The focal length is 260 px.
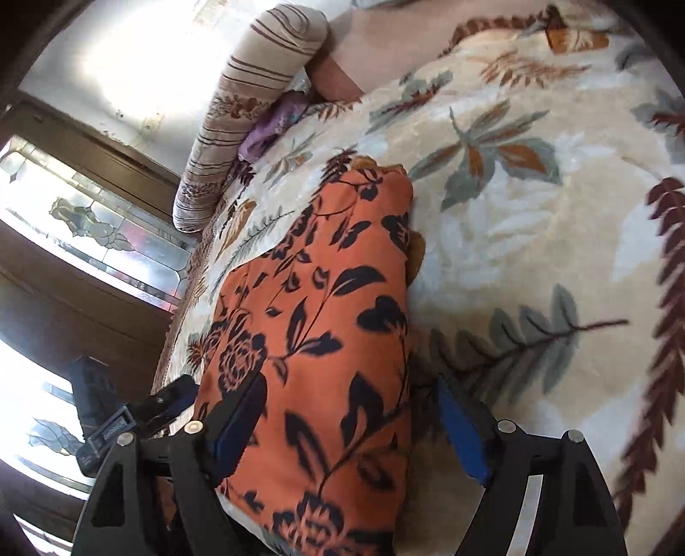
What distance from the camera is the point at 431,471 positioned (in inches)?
4.65

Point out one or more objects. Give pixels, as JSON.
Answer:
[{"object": "bright stained-glass window", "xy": [99, 227]}]

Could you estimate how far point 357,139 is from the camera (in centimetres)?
34.2

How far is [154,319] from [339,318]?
1056 mm

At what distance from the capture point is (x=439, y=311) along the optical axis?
6.41 inches

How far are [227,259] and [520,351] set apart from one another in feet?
1.681

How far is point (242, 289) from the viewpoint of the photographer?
270 millimetres

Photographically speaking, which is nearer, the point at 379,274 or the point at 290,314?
the point at 379,274

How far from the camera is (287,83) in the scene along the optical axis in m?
0.390

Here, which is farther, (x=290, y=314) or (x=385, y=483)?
(x=290, y=314)

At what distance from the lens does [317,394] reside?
132mm

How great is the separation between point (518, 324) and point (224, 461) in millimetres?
152

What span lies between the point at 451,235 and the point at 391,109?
28.4 centimetres

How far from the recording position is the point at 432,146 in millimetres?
231

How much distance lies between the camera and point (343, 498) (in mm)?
99

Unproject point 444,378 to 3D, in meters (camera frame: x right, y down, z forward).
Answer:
(0.042, 0.033, 0.105)

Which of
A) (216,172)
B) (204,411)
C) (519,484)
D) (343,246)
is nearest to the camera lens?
(519,484)

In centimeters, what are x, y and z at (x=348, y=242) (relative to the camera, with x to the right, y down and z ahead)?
(0.1, -3.7, 16.5)
